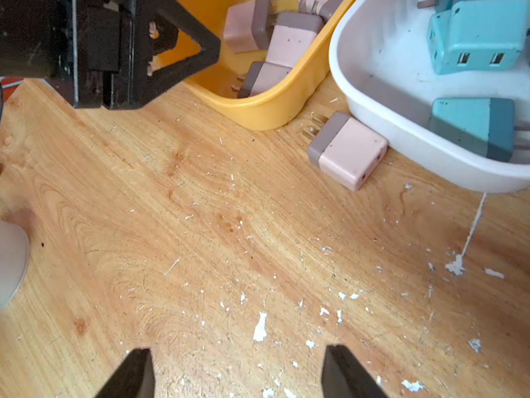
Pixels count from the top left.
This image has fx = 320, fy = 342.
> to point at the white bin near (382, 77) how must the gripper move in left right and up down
right 12.2cm, then up 4.0cm
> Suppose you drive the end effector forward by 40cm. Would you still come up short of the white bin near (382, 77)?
no
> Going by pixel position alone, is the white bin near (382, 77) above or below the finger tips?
above
